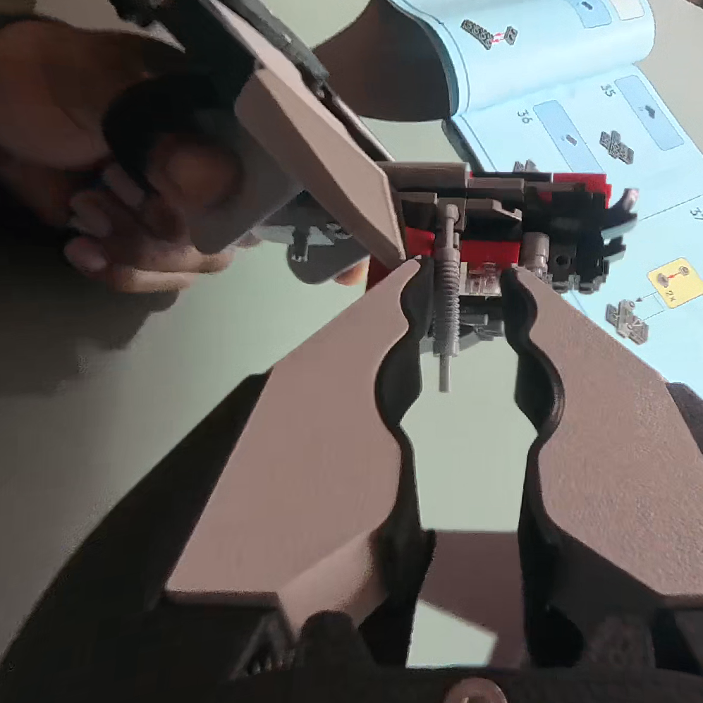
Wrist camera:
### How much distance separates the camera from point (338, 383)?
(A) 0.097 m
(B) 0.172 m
(A)

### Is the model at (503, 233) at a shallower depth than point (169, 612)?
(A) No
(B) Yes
(A)

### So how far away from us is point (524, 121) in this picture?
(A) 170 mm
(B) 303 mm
(B)

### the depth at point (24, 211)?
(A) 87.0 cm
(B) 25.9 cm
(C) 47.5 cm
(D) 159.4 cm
(B)

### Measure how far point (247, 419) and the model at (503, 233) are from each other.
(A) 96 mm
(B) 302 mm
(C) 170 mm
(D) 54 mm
(A)

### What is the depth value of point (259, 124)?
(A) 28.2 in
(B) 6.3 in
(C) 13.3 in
(B)

